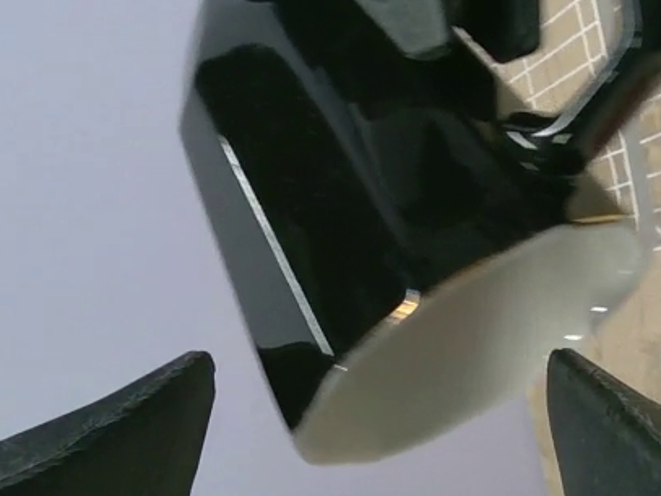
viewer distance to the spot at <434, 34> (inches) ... 5
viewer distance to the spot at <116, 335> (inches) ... 26
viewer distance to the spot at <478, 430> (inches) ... 29
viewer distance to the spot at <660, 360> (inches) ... 20
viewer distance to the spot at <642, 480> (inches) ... 3
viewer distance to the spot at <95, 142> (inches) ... 27
